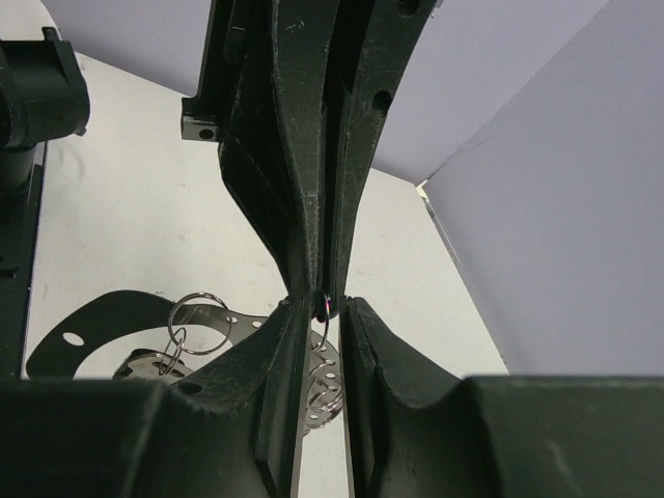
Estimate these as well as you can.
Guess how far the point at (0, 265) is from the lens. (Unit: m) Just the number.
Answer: 0.36
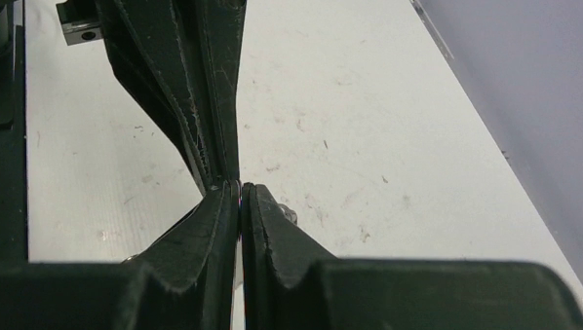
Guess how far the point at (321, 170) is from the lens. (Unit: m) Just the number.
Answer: 0.53
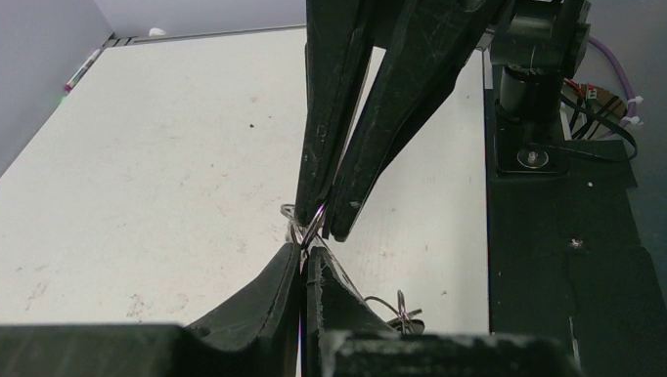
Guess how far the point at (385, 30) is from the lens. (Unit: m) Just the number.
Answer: 0.12
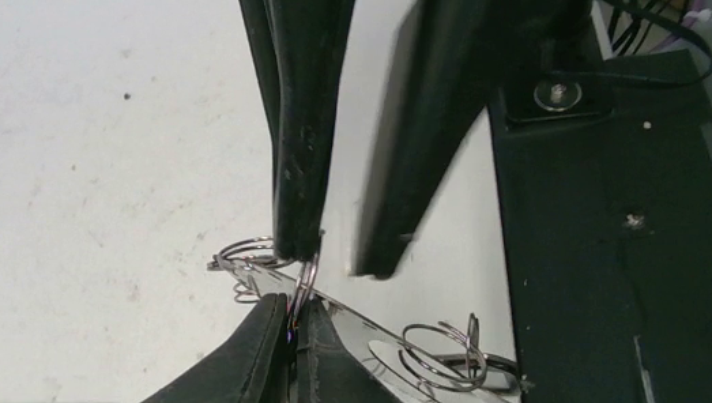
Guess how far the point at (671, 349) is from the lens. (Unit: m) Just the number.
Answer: 0.32
